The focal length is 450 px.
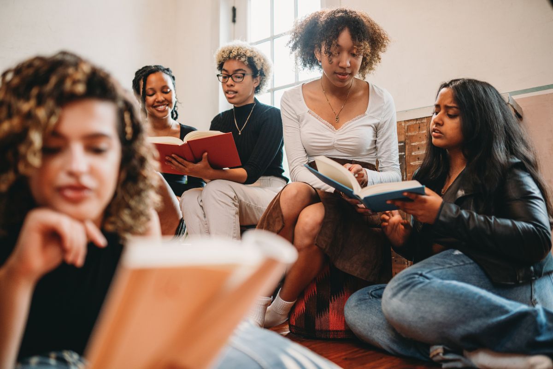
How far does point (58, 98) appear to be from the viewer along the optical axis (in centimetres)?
53

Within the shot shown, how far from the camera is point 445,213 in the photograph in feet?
3.71

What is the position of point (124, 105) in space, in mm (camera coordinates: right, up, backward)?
(-210, 110, -620)

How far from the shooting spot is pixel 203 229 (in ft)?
5.82

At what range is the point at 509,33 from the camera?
2.00 metres

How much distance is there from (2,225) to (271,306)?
103cm

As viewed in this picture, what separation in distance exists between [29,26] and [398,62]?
2.36 metres

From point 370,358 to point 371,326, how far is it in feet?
0.31

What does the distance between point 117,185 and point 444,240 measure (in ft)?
3.09

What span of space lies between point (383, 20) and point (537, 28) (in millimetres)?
763

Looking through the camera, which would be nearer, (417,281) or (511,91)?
(417,281)

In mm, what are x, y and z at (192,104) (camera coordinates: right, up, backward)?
(-663, 630, -3523)

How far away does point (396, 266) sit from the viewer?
179cm

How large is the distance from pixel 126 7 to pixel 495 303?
3333 millimetres

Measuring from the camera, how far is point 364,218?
1.48 m

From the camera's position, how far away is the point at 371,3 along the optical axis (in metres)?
2.49

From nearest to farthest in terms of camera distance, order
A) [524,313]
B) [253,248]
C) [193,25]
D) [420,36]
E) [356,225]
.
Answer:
1. [253,248]
2. [524,313]
3. [356,225]
4. [420,36]
5. [193,25]

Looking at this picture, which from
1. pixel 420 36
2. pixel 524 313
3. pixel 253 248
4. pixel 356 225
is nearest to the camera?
pixel 253 248

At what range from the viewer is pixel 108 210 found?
620mm

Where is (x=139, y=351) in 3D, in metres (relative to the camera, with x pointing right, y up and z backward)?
(-0.10, -0.12, -0.33)

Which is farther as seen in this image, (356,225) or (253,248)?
(356,225)

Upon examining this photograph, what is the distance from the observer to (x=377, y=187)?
3.70ft

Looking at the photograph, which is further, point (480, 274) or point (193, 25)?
point (193, 25)
